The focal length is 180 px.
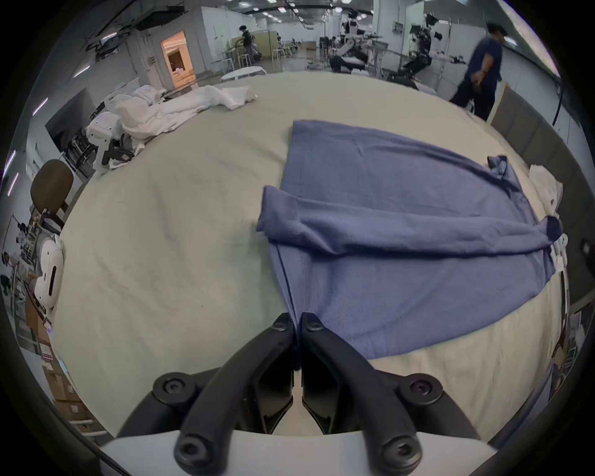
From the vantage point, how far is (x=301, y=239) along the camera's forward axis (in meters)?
0.14

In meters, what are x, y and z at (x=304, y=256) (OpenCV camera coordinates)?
(0.005, 0.014, 0.143)

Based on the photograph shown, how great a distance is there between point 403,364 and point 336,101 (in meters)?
0.47

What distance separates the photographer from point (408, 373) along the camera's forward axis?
10.2 centimetres

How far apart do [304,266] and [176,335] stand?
131 mm

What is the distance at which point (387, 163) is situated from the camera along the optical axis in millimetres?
197

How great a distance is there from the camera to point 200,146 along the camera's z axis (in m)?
0.25

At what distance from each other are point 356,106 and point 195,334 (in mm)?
473

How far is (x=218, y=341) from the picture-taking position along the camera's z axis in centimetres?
11.5

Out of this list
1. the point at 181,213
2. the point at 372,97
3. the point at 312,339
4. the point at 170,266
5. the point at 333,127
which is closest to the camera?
the point at 312,339

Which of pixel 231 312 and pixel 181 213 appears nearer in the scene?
pixel 231 312

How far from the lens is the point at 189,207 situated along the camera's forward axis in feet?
0.59

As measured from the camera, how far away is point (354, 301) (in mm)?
129

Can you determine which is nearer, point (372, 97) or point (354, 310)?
point (354, 310)

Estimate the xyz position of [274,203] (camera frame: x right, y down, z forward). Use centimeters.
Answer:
(-2.0, -3.0, 14.8)

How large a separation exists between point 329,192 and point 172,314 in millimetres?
194

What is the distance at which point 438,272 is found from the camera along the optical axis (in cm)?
13.5

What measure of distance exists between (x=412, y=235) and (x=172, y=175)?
324 millimetres

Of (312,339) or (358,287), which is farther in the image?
(358,287)

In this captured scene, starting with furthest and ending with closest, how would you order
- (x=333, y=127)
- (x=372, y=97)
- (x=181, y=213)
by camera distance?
(x=372, y=97) → (x=333, y=127) → (x=181, y=213)

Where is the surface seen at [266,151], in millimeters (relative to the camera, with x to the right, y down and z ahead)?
(-43, -119, 218)

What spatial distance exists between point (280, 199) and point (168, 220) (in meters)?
0.14

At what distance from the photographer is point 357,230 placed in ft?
0.48
